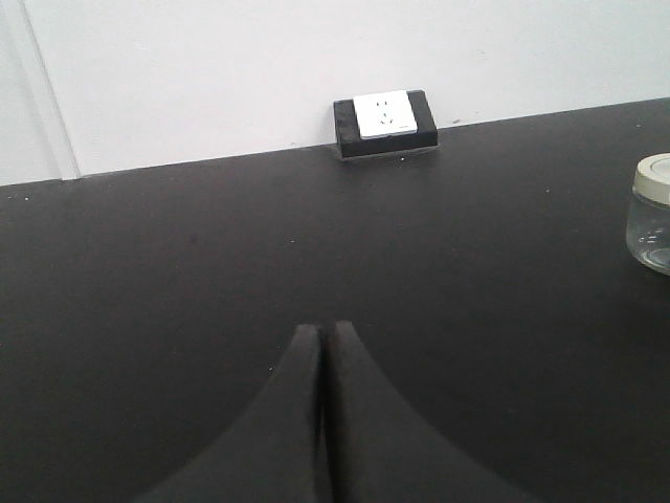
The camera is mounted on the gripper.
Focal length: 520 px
Checking alignment with the cream-white lid: does the arm go left or right?
Answer:
right
Given the gripper's current pointing direction, how far ahead of the fingertips is the cream-white lid?
Answer:
27.3 cm
